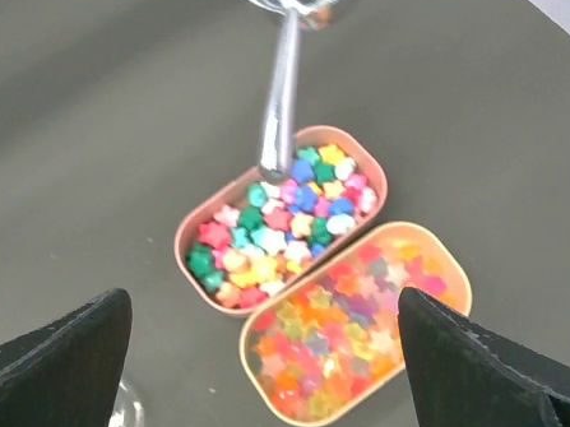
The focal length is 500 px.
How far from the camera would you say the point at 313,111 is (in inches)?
20.05

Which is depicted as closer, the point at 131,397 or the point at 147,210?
the point at 131,397

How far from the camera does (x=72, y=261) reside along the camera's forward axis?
1.506 feet

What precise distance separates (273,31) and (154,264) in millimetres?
280

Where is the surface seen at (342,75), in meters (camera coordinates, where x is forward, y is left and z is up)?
(0.523, -0.059, 0.142)

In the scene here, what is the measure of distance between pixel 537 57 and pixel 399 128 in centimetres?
17.1

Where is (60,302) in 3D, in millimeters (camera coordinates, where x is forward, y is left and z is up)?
(446, 204, -81)

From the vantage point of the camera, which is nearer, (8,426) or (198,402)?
(8,426)

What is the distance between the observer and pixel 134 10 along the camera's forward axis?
0.558 metres

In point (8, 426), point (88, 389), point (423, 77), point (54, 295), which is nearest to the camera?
point (8, 426)

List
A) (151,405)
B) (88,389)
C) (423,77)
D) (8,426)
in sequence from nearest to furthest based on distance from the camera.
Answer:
(8,426)
(88,389)
(151,405)
(423,77)

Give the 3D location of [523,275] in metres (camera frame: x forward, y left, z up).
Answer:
(0.447, -0.214, -0.056)

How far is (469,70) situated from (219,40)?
26.5 centimetres

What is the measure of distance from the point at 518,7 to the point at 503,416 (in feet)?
1.902

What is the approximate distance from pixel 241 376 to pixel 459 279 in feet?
0.655

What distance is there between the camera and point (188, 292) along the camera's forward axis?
0.447 metres

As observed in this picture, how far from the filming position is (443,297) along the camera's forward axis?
1.390 ft

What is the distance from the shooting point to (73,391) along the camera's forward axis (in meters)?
0.102

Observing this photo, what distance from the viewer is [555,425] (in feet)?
0.219

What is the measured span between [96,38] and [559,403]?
0.578m

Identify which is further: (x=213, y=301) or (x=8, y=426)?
(x=213, y=301)

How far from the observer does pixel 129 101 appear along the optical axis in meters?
0.518

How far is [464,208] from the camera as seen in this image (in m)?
0.471
